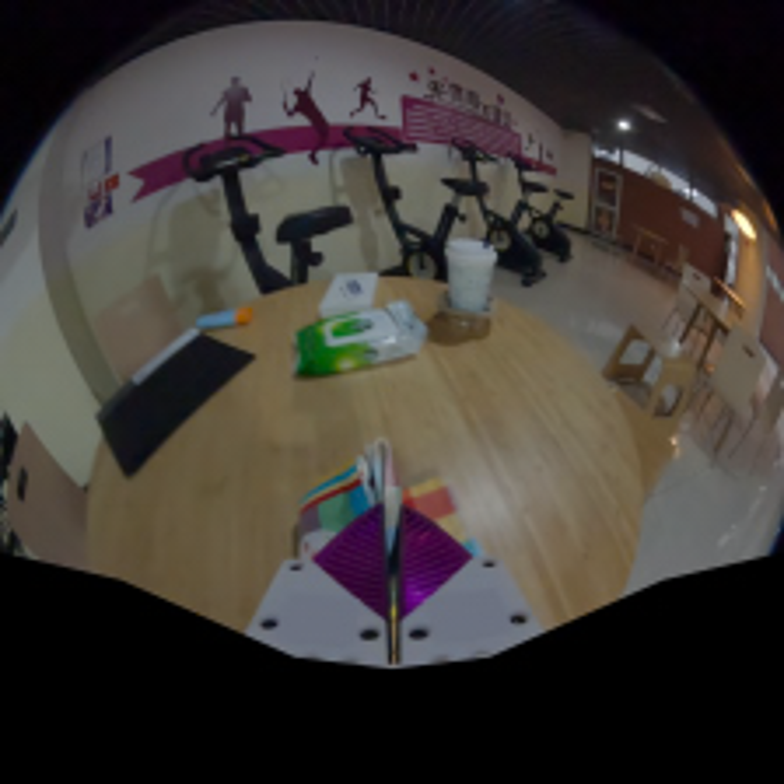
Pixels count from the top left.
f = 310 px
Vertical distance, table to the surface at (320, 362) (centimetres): 1.8
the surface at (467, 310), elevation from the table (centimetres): 3.7
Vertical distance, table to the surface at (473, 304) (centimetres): 4.6
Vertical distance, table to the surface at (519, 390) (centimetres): 0.0
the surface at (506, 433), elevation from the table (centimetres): 0.0
